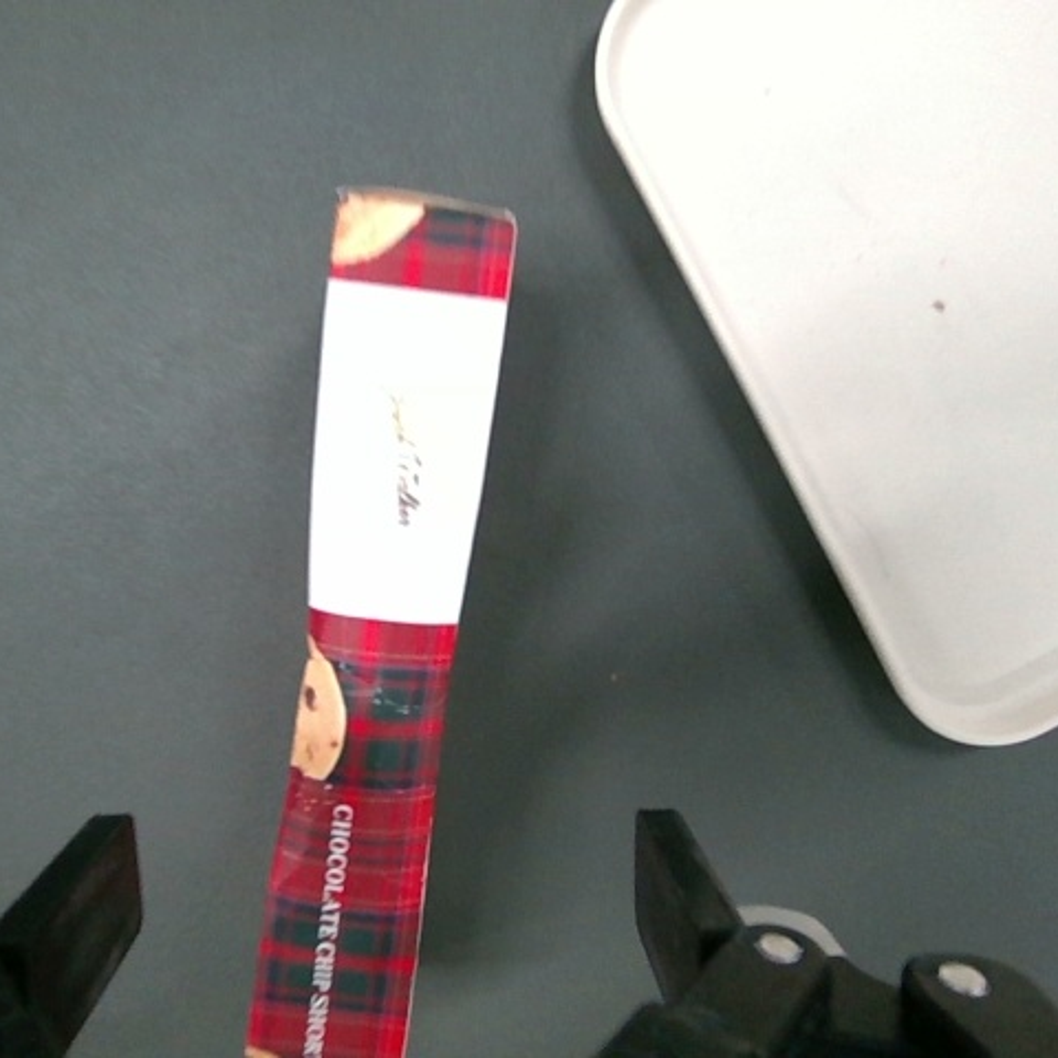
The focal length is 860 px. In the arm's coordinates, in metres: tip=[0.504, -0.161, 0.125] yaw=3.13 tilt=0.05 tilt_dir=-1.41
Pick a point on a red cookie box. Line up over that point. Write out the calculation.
Red cookie box: pixel (371, 792)
Going straight down, the gripper lands at: (389, 756)
Gap right in the image ≈ -0.004 m
Gap up in the image ≈ -0.009 m
Image right, in the arm's axes = (cos(yaw), sin(yaw)) = (cos(3.13), sin(3.13)) = (-1.000, 0.012)
Image up, in the arm's axes = (-sin(yaw), cos(yaw)) = (-0.012, -1.000)
Move = gap right × image right + gap up × image up = -0.004 × (-1.000, 0.012) + (-0.009) × (-0.012, -1.000) = (0.004, 0.009) m
Goal = tip + move = (0.504, -0.161) + (0.004, 0.009) = (0.508, -0.152) m
Distance to move = √(0.004² + 0.009²) = 0.010 m
Lined up already (within 0.02 m)? 0.010 < 0.02, so yes
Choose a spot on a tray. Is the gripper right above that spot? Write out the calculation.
Tray: pixel (902, 289)
Going straight down, the gripper lands at: (389, 756)
Gap right in the image ≈ 0.156 m
Gap up in the image ≈ 0.115 m
Image right, in the arm's axes = (cos(yaw), sin(yaw)) = (cos(3.13), sin(3.13)) = (-1.000, 0.012)
Image up, in the arm's axes = (-sin(yaw), cos(yaw)) = (-0.012, -1.000)
Move = gap right × image right + gap up × image up = 0.156 × (-1.000, 0.012) + 0.115 × (-0.012, -1.000) = (-0.157, -0.113) m
Goal = tip + move = (0.504, -0.161) + (-0.157, -0.113) = (0.347, -0.274) m
Distance to move = √((-0.157)² + (-0.113)²) = 0.193 m
Lined up (within 0.02 m)? 0.193 ≥ 0.02, so no
